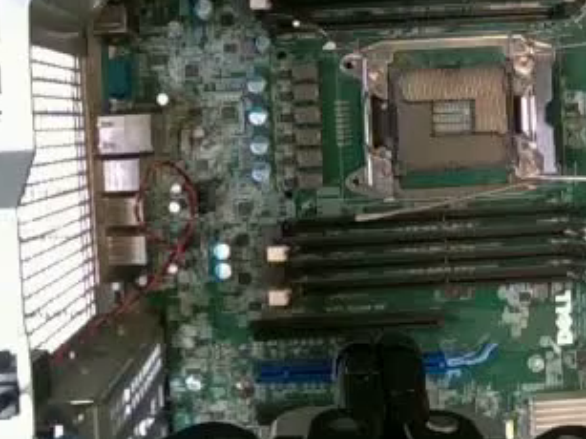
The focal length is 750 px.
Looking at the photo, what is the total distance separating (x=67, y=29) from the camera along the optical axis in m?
0.292

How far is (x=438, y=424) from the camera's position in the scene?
11.2 cm

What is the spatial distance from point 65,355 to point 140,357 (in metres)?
0.038

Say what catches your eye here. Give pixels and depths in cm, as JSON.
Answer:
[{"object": "ram", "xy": [438, 231], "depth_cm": 35.9}]

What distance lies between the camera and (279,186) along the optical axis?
361mm

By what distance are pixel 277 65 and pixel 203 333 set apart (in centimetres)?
13.4

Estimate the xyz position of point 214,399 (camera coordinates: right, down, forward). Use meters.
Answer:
(-0.038, 0.086, 0.376)

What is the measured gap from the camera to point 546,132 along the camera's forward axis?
34.1 centimetres

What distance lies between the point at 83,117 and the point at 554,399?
0.838ft

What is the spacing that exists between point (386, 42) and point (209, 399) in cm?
19.2

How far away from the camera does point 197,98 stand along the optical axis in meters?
0.357

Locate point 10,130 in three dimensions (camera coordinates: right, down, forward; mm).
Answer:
(-85, -27, 226)

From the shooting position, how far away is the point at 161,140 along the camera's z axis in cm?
36.0

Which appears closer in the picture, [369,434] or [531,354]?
[369,434]

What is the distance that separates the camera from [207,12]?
0.348 m

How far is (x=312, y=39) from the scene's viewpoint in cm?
35.1

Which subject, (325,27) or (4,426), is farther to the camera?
(325,27)

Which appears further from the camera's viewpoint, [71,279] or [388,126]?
[388,126]
